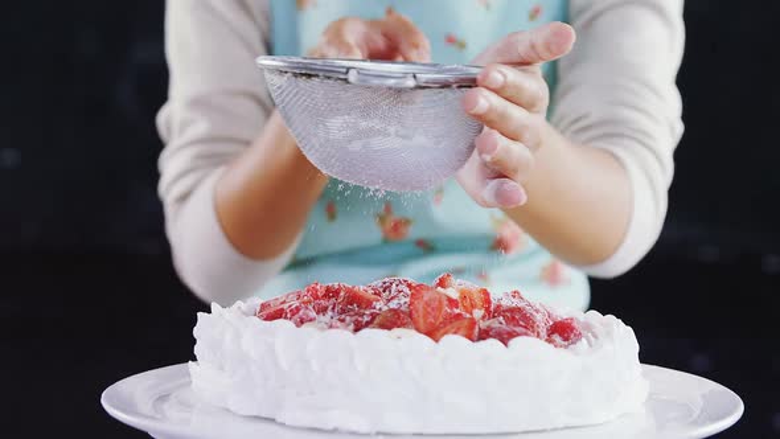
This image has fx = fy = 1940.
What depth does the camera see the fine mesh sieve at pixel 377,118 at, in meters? Depth: 1.179 meters.
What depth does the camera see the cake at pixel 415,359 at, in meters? Depth: 1.112 meters.
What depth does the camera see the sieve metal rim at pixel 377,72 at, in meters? Depth: 1.126 meters.
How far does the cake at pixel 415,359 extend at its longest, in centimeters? Looks like 25.8 centimeters.
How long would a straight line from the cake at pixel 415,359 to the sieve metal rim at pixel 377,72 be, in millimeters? roughly 167 millimeters
